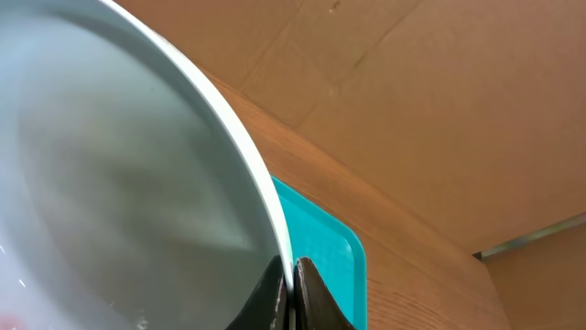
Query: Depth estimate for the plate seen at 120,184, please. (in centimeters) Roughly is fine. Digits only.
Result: 12
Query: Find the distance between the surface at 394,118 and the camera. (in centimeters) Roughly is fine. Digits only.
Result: 60
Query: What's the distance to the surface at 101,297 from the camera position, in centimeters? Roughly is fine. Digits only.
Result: 13
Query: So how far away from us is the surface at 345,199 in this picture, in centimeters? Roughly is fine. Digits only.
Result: 61
